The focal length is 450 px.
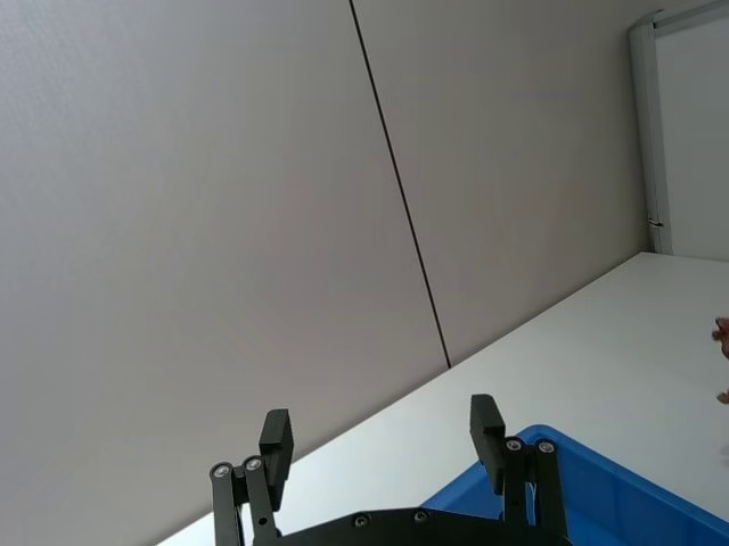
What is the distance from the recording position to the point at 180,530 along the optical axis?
18.31 inches

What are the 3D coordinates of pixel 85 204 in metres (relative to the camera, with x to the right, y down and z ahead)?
(-0.247, -0.055, 0.392)

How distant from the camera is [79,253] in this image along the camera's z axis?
0.395 metres

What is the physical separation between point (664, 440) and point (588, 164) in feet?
1.376

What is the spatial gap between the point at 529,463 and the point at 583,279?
0.631 meters

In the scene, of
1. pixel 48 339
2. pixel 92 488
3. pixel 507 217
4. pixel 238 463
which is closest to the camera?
pixel 48 339

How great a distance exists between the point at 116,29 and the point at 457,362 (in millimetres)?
530

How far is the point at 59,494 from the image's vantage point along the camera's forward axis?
0.413m

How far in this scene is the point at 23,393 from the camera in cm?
38.9

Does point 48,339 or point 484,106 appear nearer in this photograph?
point 48,339

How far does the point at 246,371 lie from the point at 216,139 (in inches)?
9.51

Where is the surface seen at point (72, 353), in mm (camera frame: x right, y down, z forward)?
(-267, 79, 404)

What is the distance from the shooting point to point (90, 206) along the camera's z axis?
394 mm

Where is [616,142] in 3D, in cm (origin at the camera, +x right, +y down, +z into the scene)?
(38.9, -19.2, 69.1)

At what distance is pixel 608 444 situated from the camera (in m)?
0.409

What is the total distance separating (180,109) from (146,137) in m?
0.040

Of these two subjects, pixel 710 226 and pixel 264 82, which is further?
pixel 710 226

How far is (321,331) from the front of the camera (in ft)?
1.689

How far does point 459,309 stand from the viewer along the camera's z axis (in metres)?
0.602

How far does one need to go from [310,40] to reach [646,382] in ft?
1.645

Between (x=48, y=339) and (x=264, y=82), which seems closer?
(x=48, y=339)

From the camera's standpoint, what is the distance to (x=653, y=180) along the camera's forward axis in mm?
695

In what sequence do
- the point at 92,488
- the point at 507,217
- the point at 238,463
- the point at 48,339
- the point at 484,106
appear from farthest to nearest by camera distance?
the point at 507,217
the point at 484,106
the point at 238,463
the point at 92,488
the point at 48,339
